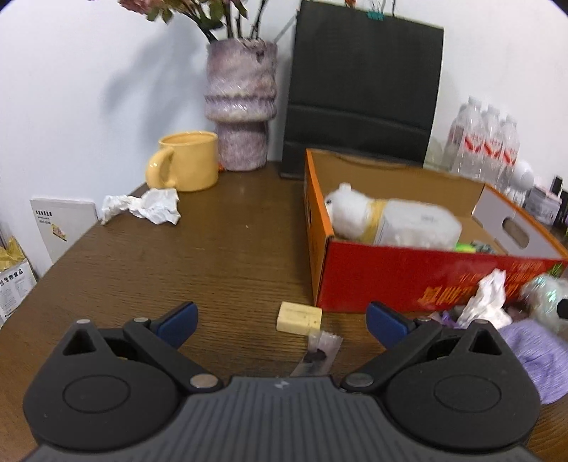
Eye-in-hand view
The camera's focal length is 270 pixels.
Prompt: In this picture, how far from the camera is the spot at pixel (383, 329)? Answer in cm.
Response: 11.7 cm

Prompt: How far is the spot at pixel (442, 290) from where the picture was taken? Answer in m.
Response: 0.192 m

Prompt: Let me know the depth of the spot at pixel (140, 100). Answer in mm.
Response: 506 mm

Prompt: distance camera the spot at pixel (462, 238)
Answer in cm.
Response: 33.5 cm

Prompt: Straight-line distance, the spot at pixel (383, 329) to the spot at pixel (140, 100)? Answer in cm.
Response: 66.4 cm

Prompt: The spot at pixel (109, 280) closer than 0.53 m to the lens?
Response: Yes

